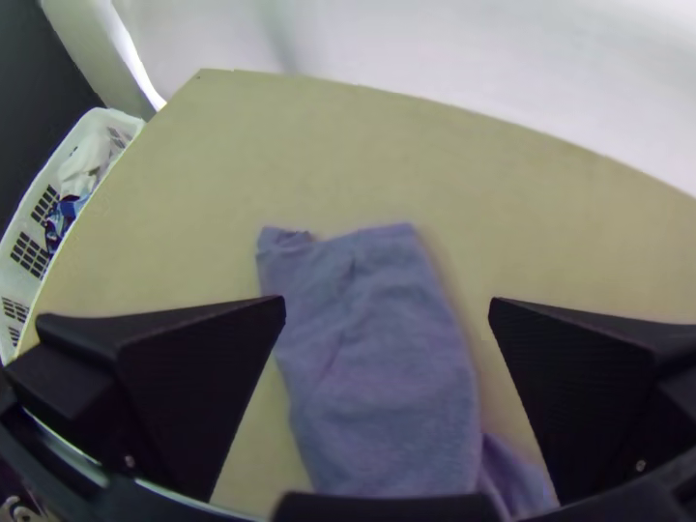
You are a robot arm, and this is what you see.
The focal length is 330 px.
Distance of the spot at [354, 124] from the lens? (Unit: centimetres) 33.2 cm
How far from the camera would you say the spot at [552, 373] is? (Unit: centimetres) 6.7 cm
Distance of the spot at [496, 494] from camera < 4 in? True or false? false
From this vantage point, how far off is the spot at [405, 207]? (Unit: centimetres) 27.7 cm
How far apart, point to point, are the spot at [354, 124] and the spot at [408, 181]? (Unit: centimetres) 9.9 cm
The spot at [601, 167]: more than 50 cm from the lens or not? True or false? false
